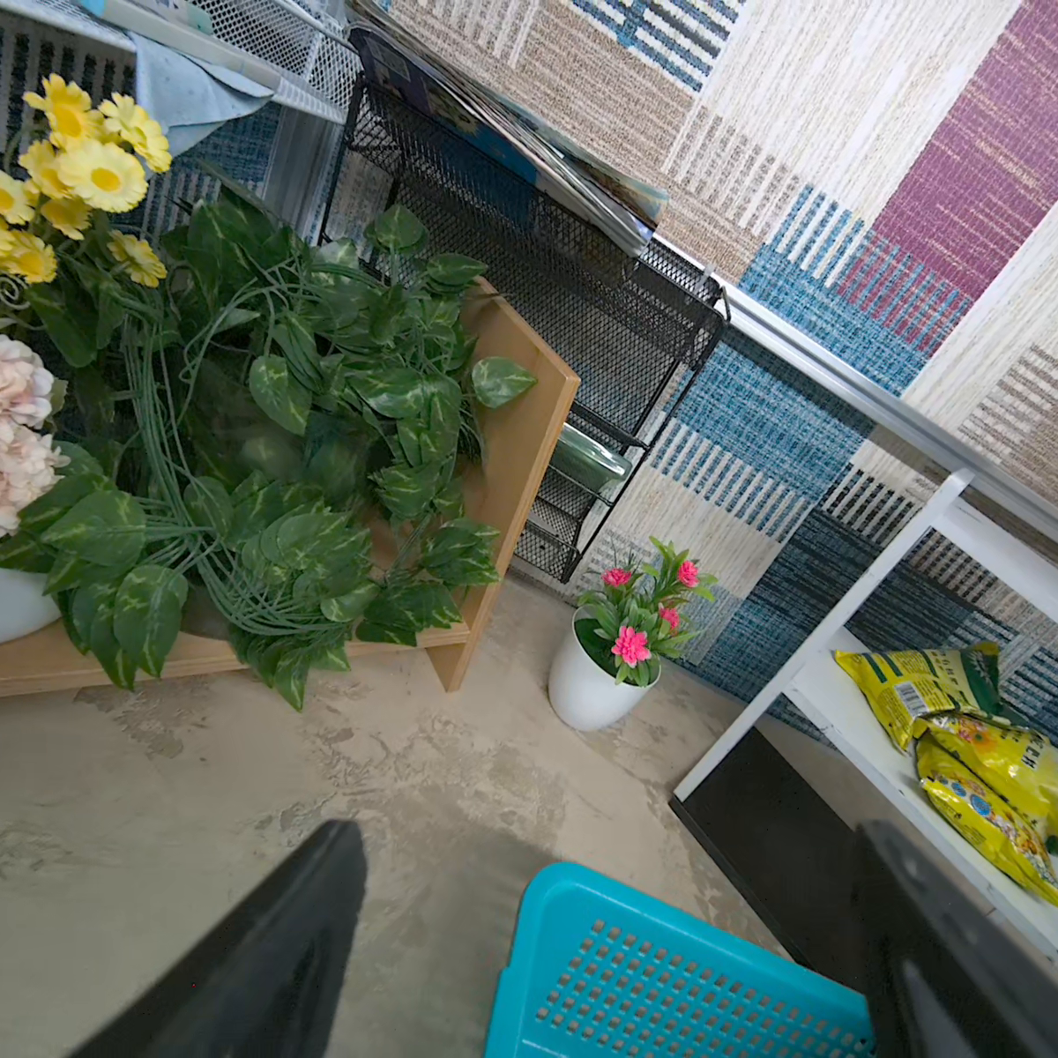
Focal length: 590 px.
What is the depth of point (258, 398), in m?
0.292
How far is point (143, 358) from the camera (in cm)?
28.4
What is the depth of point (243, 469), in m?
0.326
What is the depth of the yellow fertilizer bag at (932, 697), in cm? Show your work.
True size ≈ 11.7 cm
Edge pixels: (867, 702), (997, 694)
Size in the image = √((997 − 867)² + (702 − 694)²) = 130 px
Distance from the camera = focal length × true size / size in the image = 590 × 11.7 / 130 = 53.1 cm
